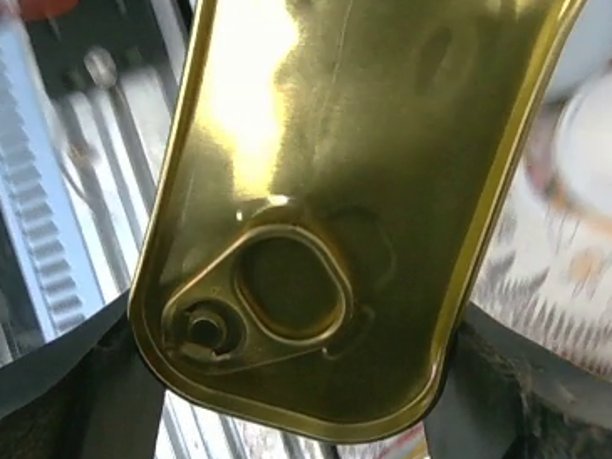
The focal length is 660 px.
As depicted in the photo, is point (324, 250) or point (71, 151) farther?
point (71, 151)

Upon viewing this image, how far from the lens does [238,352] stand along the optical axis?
0.361ft

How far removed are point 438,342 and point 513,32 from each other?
0.050m

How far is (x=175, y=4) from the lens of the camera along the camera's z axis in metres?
0.362

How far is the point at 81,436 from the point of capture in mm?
83

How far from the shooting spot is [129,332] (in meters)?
0.108

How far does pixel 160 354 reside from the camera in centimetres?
11.2

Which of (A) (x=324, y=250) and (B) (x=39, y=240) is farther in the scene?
(B) (x=39, y=240)

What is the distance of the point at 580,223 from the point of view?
342 millimetres

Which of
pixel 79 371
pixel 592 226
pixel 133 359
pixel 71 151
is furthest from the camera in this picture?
pixel 71 151

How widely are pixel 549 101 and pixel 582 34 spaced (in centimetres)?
3.0

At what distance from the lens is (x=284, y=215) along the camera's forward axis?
0.338 feet

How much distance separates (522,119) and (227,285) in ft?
0.172

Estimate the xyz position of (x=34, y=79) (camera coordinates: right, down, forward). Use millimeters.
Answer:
(-154, -85, 366)

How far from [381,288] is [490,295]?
0.845ft

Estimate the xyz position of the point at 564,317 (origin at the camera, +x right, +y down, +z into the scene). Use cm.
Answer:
(13.4, 4.6, 34.4)

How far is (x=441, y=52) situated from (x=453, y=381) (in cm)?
5.1

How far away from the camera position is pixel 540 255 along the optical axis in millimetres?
345

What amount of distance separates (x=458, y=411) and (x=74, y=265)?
1.002 feet

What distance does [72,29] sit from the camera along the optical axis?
0.358 m

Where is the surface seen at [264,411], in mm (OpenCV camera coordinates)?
(-7, 31, 113)

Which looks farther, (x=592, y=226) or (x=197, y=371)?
(x=592, y=226)

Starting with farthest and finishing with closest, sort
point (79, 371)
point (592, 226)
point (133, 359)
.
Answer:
point (592, 226)
point (133, 359)
point (79, 371)
